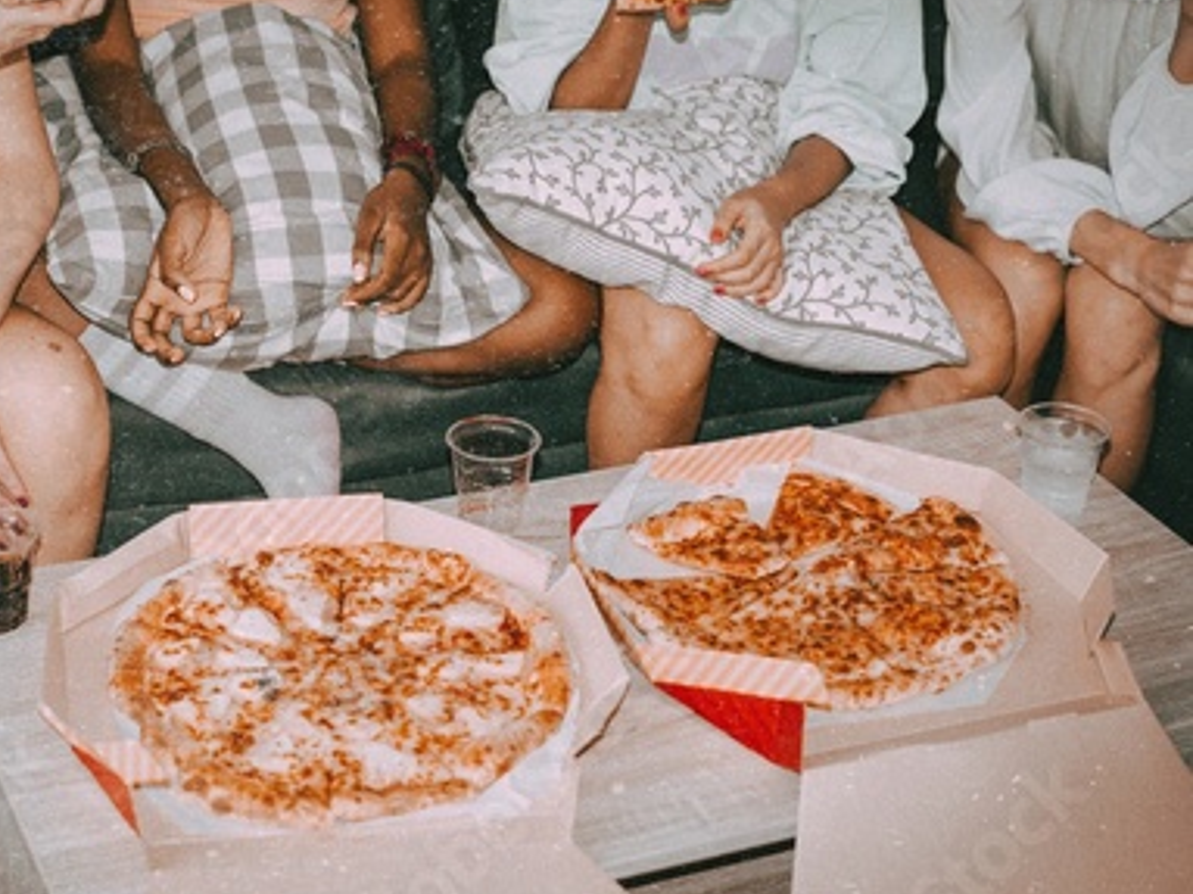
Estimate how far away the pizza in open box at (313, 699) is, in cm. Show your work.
Opposite edges: (114, 693), (572, 673)
Actual size ≈ 37.2 cm
Size in the image = √((572 - 114)² + (693 - 673)²) = 458 px
Focal length ≈ 1750 px
Depth = focal length · actual size / size in the image = 1750 · 37.2 / 458 = 142.1 cm
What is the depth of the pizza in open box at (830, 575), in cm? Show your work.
Opposite edges: (590, 561), (1007, 652)
Actual size ≈ 38.4 cm
Size in the image = √((1007 - 590)² + (652 - 561)²) = 427 px
Depth = focal length · actual size / size in the image = 1750 · 38.4 / 427 = 157.4 cm
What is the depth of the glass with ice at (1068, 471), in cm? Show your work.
Opposite edges: (1069, 404), (1070, 523)
Actual size ≈ 12.3 cm
Size in the image = √((1070 - 1069)² + (523 - 404)²) = 119 px
Depth = focal length · actual size / size in the image = 1750 · 12.3 / 119 = 180.9 cm
